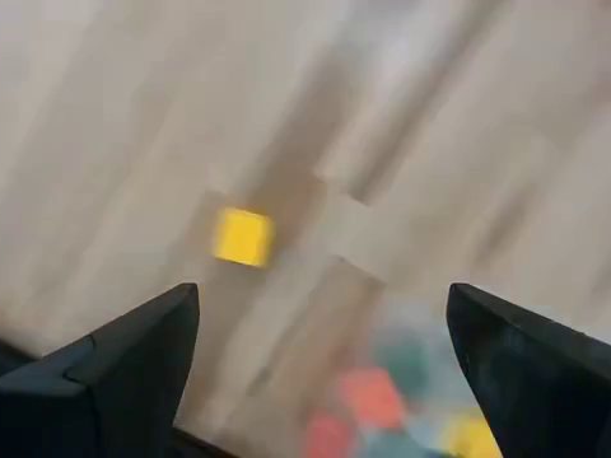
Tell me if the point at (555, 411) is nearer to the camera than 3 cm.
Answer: No
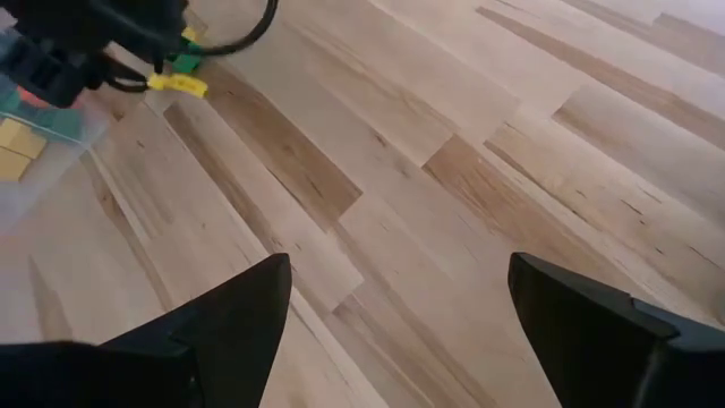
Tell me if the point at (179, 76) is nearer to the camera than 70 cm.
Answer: Yes
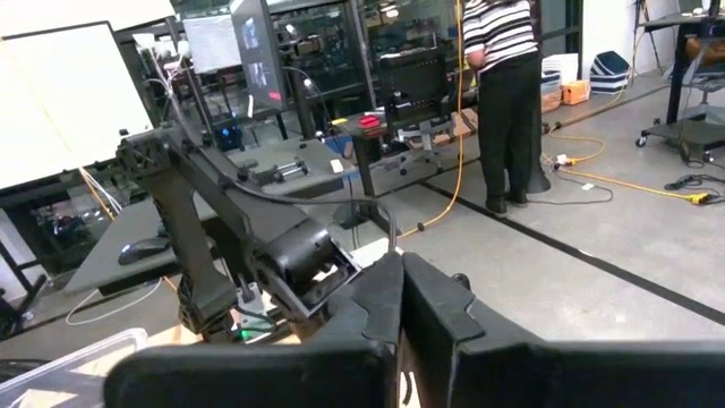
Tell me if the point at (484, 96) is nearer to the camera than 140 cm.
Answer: No
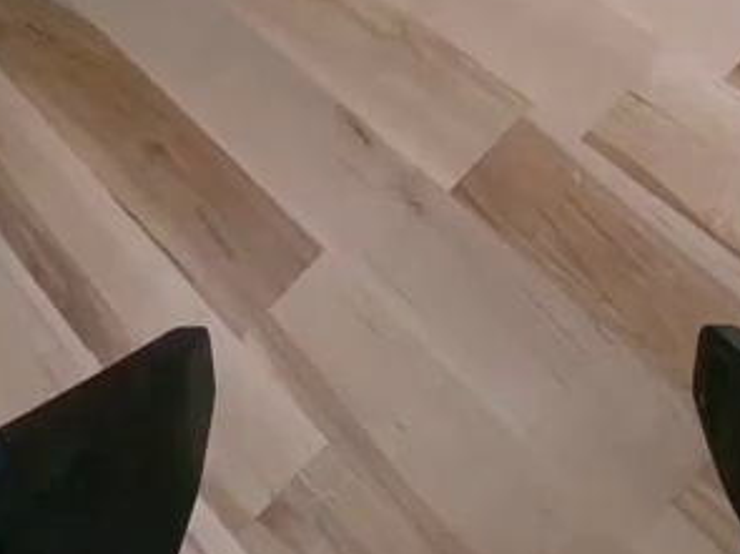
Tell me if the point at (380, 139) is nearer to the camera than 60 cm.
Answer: Yes
